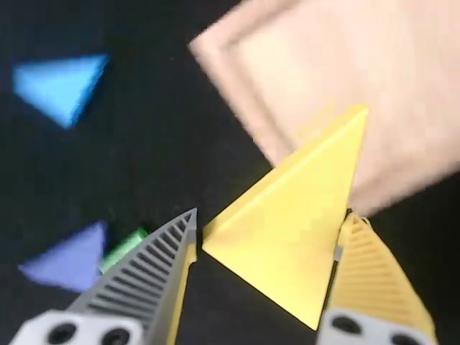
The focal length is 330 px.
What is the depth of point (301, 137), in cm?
16.5
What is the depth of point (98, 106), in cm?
17.0
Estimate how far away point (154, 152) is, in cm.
17.5
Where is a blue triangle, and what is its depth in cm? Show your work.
Pixel: (58, 86)
Endpoints: (59, 60), (66, 127)
Apparent size = sqrt((66 - 59)^2 + (127 - 60)^2) = 67 px
Real size ≈ 3.4 cm
Depth = focal length * real size / apparent size = 330 * 3.4 / 67 = 16.7 cm
